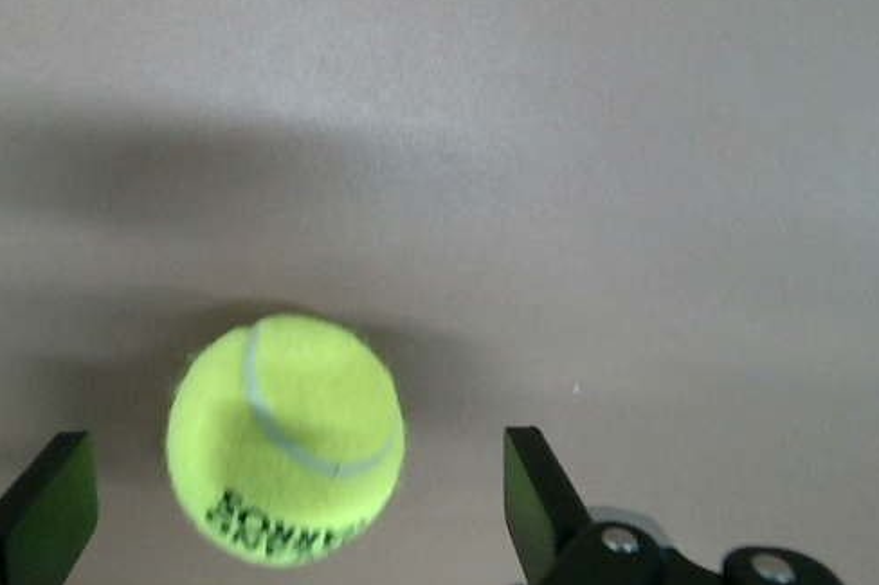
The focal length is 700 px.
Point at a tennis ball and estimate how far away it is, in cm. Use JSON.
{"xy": [283, 431], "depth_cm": 17.8}
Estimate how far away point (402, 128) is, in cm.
23.0
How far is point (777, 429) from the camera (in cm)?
25.3
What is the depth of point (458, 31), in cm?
23.0
